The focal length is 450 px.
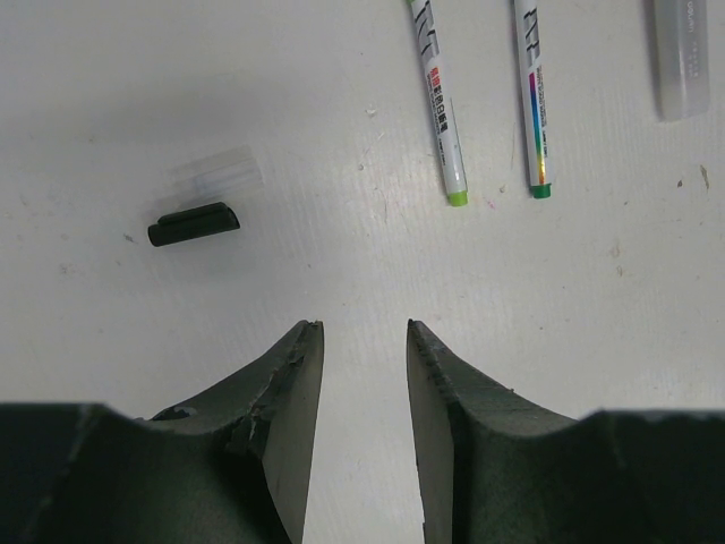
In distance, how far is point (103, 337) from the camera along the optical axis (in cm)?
22.6

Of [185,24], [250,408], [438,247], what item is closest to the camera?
[250,408]

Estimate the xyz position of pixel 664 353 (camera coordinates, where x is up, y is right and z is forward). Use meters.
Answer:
(-0.049, 0.192, 0.280)

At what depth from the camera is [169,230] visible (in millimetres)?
210

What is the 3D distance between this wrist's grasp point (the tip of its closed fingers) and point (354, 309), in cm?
9.4

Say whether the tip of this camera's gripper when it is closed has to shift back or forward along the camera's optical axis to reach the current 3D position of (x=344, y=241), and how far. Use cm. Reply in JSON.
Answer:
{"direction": "forward", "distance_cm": 8.4}

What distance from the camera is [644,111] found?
243 mm

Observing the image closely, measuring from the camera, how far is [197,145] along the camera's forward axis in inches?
8.38

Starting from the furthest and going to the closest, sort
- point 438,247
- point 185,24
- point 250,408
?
point 438,247, point 185,24, point 250,408

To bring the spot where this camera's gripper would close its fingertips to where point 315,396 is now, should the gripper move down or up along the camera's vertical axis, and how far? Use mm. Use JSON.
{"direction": "down", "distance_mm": 18}

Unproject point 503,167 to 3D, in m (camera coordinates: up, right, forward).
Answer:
(0.059, 0.075, 0.238)

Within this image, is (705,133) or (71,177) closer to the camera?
(71,177)

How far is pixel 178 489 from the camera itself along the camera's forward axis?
0.047m

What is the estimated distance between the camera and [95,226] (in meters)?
0.214

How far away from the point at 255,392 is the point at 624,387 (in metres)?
0.276

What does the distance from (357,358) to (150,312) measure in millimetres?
112

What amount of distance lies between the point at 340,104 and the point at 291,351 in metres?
0.149

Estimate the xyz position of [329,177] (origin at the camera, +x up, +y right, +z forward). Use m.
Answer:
(0.050, -0.017, 0.225)

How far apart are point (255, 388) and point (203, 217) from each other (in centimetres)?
14.5

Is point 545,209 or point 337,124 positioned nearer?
point 337,124

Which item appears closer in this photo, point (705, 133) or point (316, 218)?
point (316, 218)

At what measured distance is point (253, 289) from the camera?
23.2cm

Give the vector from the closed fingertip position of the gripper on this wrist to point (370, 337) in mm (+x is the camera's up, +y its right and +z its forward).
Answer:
(-16, 4, 98)

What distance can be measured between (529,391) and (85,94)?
285 mm

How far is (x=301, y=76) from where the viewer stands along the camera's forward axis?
0.213 m

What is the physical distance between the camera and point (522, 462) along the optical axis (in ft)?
0.150

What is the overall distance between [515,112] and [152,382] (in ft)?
0.786
